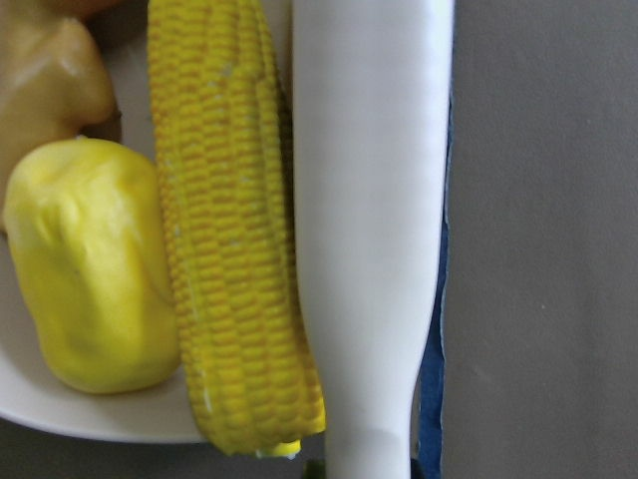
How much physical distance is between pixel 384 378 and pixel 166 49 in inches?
4.15

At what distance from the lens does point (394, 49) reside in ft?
0.327

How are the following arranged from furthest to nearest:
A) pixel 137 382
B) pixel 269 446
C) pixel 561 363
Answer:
pixel 561 363 → pixel 137 382 → pixel 269 446

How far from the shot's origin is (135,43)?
0.610 ft

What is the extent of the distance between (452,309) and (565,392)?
5.5 cm

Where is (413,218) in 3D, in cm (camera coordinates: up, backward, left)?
(0.5, -10.5, -2.1)

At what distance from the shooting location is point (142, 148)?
0.625ft

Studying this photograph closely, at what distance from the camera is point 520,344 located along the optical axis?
0.598ft

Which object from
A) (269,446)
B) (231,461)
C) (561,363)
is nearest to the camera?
(269,446)

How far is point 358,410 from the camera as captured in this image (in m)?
0.108

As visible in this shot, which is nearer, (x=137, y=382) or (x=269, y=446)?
(x=269, y=446)

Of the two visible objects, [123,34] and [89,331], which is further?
[123,34]

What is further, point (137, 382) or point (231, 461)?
point (231, 461)

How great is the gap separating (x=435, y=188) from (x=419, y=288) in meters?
0.024

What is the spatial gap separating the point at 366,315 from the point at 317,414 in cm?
4.1

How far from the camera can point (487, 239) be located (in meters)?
0.180

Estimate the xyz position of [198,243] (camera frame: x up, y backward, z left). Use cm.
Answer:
(-0.2, -13.0, 3.4)

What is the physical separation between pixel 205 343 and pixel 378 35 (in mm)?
91

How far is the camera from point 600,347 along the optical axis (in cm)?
17.8

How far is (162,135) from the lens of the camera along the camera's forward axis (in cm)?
13.2

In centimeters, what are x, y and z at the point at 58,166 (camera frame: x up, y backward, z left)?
(2.4, -15.3, 8.7)

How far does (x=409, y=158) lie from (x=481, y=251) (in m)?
0.092

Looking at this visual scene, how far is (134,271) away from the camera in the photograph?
0.149 meters
